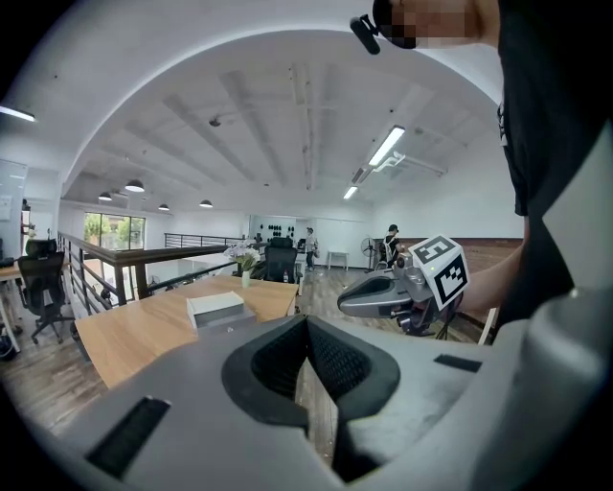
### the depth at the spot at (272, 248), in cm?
225 cm.

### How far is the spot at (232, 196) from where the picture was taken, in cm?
560 cm.

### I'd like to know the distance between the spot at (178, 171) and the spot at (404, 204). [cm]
803 cm.

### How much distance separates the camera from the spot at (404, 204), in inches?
148 in.

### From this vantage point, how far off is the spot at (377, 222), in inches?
209 in.

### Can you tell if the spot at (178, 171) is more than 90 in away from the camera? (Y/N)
Y.

